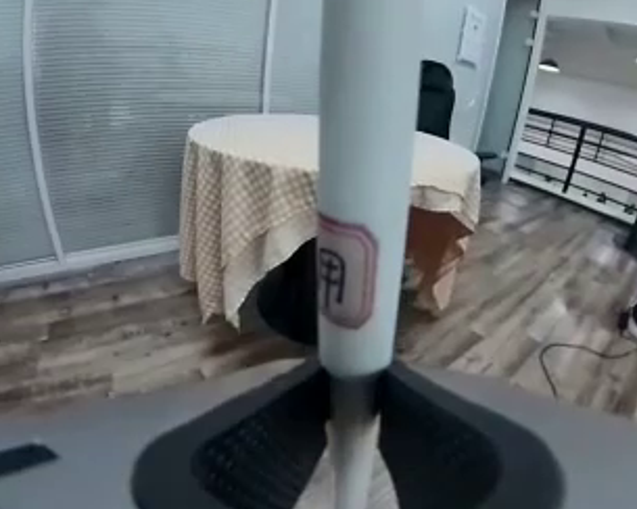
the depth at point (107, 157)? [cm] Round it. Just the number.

129

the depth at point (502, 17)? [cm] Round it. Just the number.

208

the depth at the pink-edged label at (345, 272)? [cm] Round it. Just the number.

8

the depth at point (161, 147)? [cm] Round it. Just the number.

139

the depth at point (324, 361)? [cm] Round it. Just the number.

10

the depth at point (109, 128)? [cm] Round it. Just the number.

123

